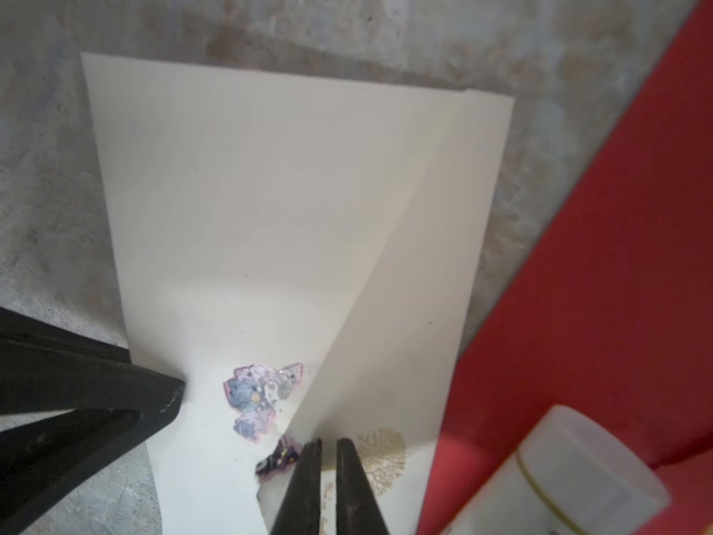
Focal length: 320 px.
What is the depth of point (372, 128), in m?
0.09
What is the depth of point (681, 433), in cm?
8.4
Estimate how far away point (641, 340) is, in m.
0.08
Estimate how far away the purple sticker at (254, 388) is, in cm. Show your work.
Actual size: about 1.9 cm
Endpoints: (234, 375), (277, 404)
Size in the image = sqrt((277 - 234)^2 + (404 - 375)^2) = 52 px
Distance from the camera = focal length * actual size / size in the image = 320 * 1.9 / 52 = 11.7 cm
